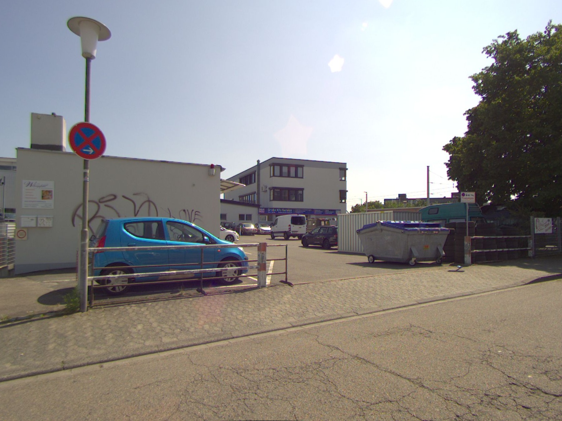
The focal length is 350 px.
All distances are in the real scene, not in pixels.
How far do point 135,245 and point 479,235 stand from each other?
11903 millimetres

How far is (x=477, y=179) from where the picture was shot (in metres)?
19.1

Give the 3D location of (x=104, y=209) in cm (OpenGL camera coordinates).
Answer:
(-554, 2, -1064)

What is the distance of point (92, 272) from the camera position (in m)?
6.02

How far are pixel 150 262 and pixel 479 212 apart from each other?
17.1m

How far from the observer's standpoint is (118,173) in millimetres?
10821

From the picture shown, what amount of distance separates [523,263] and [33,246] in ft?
50.0

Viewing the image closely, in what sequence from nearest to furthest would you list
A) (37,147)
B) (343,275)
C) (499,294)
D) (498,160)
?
(499,294)
(343,275)
(37,147)
(498,160)

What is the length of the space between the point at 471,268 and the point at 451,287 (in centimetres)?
310

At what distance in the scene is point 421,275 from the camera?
359 inches

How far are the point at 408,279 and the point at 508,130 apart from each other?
57.5 ft

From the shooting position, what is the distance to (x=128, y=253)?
21.3 feet

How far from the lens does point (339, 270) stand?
979 cm

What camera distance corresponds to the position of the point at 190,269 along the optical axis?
6.46 m

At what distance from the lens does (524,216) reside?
1412 cm

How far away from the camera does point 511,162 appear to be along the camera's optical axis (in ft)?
58.5

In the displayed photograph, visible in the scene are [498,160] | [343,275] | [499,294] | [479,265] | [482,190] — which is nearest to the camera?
[499,294]

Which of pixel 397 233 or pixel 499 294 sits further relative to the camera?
pixel 397 233

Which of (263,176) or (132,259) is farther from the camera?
(263,176)

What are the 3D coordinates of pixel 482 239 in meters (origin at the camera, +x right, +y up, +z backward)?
(7.43, -1.04, -13.08)

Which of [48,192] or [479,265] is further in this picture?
[479,265]

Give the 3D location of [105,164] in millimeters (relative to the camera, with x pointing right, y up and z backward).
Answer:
(-5510, 1401, -10658)

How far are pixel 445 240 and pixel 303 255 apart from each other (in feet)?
18.1
